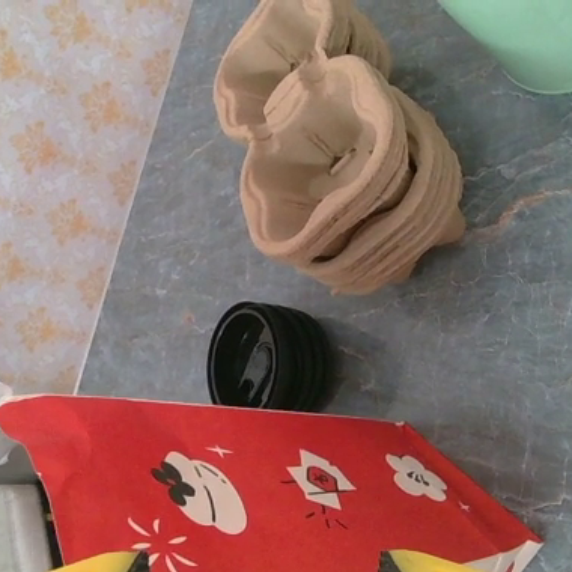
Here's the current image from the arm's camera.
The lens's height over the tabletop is 13.3 inches.
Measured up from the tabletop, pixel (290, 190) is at 3.5 inches.
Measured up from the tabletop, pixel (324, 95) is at 3.8 inches.
